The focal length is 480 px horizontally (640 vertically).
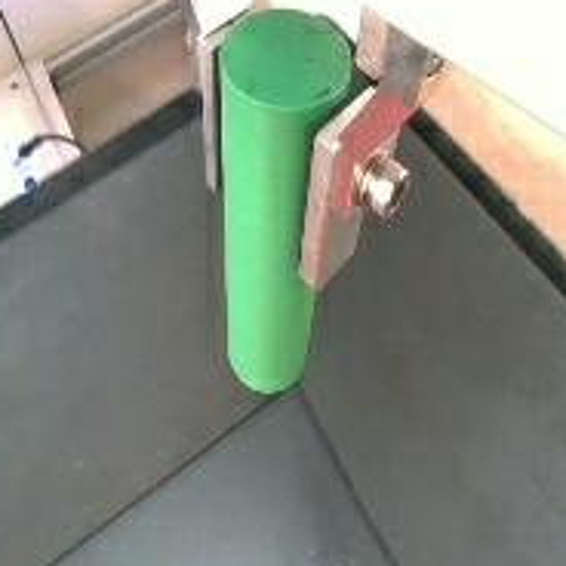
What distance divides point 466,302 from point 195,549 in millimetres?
277

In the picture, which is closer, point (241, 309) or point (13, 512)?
point (241, 309)

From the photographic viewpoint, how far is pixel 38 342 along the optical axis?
38.8 cm

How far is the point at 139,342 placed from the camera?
41.8 centimetres

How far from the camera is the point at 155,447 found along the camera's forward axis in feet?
1.423

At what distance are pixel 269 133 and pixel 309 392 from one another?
14.12 inches

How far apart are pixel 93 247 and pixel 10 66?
1.968ft

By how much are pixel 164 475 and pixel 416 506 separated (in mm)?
224

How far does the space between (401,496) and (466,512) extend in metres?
0.051

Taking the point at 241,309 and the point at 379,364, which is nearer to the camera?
the point at 241,309

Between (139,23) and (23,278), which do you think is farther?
(139,23)

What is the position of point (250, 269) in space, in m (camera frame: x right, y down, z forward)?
(-0.010, -0.003, 0.152)

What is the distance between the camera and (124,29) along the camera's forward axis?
81.1 cm

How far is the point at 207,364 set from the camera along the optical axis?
0.443m

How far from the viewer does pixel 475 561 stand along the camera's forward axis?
0.360 metres

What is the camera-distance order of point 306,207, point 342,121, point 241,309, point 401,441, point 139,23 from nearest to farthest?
point 342,121 → point 306,207 → point 241,309 → point 401,441 → point 139,23

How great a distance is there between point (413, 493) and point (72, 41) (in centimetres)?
81.4

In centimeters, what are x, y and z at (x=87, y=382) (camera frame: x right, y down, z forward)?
(-17.0, 6.5, 40.5)

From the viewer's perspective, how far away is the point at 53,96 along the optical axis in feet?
2.288

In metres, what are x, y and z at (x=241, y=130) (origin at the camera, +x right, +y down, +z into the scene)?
(-0.011, -0.029, 0.125)

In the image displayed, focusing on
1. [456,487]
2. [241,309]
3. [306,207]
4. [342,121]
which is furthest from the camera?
[456,487]

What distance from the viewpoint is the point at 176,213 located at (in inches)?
16.45

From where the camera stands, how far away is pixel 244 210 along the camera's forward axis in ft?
0.457
